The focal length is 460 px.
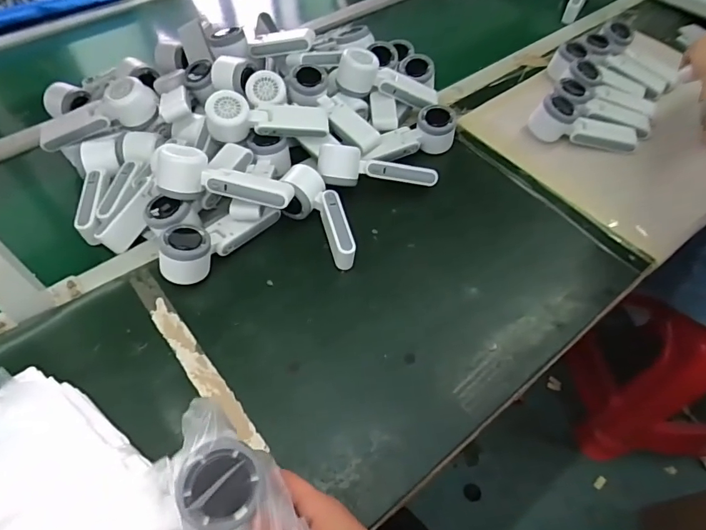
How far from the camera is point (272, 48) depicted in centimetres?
73.1

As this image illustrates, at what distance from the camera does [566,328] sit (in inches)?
21.35

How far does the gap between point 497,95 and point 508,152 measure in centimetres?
13.6

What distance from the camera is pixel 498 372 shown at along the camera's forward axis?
515mm

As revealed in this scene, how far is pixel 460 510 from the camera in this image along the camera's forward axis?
1.090 meters

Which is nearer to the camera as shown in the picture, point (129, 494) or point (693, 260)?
point (129, 494)

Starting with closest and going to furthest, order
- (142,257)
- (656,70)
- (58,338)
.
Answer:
(58,338)
(142,257)
(656,70)

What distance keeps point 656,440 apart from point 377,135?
956 millimetres

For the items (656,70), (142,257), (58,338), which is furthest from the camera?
(656,70)

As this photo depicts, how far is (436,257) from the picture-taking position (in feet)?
1.962

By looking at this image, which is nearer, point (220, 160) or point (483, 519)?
point (220, 160)

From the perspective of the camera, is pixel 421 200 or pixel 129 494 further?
pixel 421 200

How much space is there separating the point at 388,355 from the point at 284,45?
0.510 meters

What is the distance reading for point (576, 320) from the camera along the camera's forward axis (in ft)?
1.785

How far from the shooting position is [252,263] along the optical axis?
603 mm

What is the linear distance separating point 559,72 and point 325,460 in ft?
2.353

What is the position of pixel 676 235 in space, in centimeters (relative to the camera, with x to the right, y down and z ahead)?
(45.1, -4.0, 64.4)

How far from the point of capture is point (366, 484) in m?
0.448

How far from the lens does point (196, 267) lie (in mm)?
550

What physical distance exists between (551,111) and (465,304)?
33.6 cm

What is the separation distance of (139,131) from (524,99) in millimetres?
623

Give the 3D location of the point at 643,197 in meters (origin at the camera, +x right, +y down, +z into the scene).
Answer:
(0.426, -0.099, 0.678)

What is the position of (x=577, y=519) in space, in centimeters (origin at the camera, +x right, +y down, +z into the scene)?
(54.9, 62.2, 112.9)
